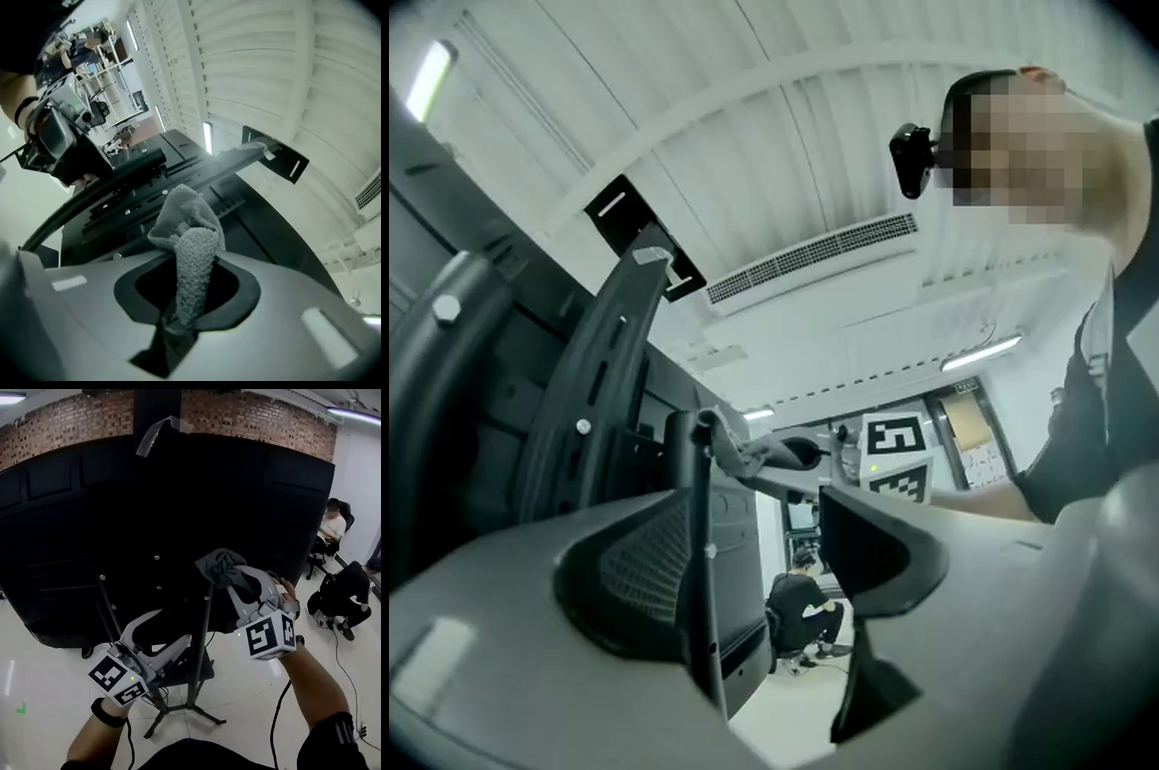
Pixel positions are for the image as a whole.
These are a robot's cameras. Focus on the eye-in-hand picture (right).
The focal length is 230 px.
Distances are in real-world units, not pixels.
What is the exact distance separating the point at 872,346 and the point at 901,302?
1.051m

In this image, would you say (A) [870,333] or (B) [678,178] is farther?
(A) [870,333]

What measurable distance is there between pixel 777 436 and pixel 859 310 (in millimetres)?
1643

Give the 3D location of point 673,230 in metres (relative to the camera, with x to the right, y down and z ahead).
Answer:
(-0.627, -0.994, 1.205)

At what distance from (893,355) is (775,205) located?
241.2cm

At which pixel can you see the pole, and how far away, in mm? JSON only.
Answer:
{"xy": [703, 587], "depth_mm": 152}

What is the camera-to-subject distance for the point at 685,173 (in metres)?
0.923

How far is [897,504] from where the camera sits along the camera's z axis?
64 mm

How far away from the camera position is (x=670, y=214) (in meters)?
1.110

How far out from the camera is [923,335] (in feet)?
8.341

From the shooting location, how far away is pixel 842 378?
3.234 meters

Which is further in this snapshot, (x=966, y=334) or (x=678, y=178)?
(x=966, y=334)

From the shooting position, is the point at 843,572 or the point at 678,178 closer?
the point at 843,572

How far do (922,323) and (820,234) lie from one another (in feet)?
5.551

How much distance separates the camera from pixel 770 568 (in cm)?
282.2

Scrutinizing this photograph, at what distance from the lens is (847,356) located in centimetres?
275.7

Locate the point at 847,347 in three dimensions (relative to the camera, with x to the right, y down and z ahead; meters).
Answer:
(0.851, -0.427, 2.583)

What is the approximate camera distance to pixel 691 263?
39.5 centimetres
